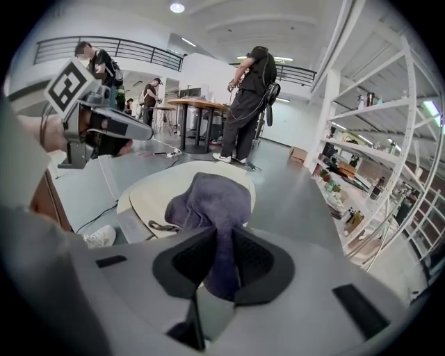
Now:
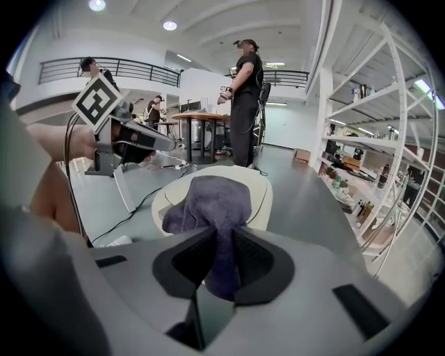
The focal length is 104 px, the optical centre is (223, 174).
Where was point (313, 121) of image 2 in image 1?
[314, 121]
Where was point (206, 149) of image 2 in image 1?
[201, 138]
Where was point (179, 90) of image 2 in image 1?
[179, 74]
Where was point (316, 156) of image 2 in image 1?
[312, 156]
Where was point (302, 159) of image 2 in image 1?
[298, 158]
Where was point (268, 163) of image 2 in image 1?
[264, 158]
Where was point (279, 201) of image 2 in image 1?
[269, 200]
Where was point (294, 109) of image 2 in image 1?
[296, 107]
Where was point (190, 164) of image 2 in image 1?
[183, 153]
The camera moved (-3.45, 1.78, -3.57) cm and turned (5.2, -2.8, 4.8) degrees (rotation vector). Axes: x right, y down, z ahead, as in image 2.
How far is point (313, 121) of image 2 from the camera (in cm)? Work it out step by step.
Match in image 1: (314, 121)
Lens distortion: too large to triangulate
Depth by eye ≈ 375.3 cm
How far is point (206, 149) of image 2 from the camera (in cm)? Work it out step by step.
Match in image 1: (201, 138)
Lens distortion: small
Corrected for the turn = (201, 138) rotated by (-5.2, 2.8, -4.8) degrees = (204, 150)
Shift in x = 204 - 206 = -2 px, too small to triangulate
Depth by eye ≈ 251.8 cm
